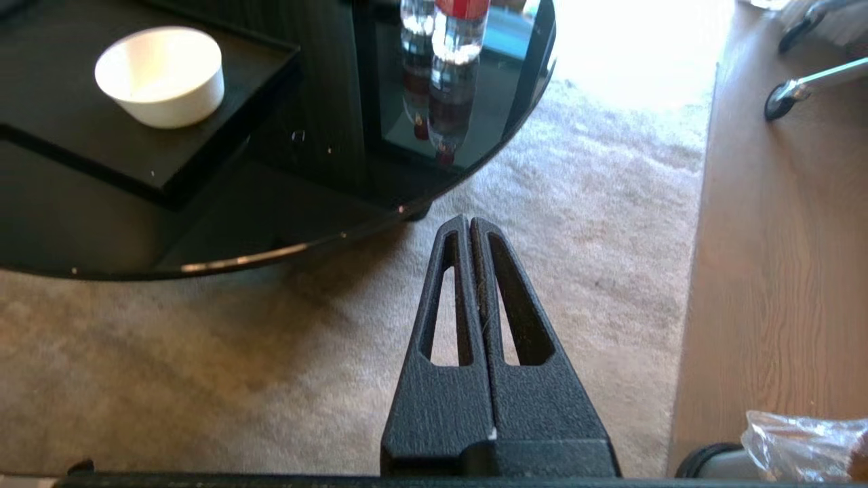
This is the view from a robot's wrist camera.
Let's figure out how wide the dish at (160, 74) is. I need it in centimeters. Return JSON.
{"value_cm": 12.1}
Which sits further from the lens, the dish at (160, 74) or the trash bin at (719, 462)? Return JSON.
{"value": "trash bin"}
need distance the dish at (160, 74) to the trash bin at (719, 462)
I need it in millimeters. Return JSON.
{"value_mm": 937}
